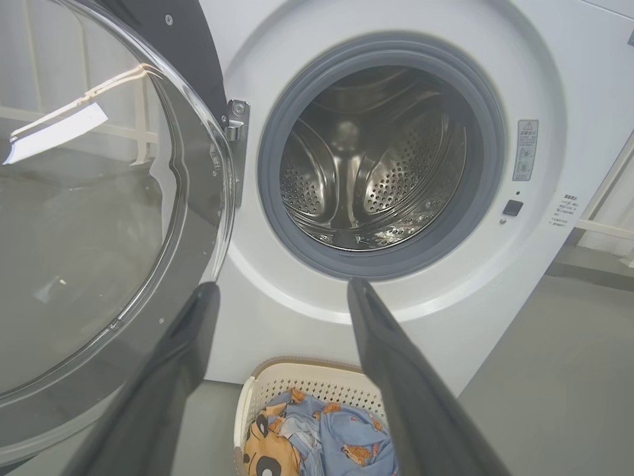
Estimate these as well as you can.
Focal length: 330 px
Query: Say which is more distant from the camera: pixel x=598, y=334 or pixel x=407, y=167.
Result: pixel x=598, y=334
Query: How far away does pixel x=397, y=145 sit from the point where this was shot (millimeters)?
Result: 436 millimeters
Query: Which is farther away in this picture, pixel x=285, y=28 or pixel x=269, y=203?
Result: pixel x=269, y=203
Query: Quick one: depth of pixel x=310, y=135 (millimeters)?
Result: 413 millimeters
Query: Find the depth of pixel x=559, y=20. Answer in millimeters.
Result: 347 millimeters
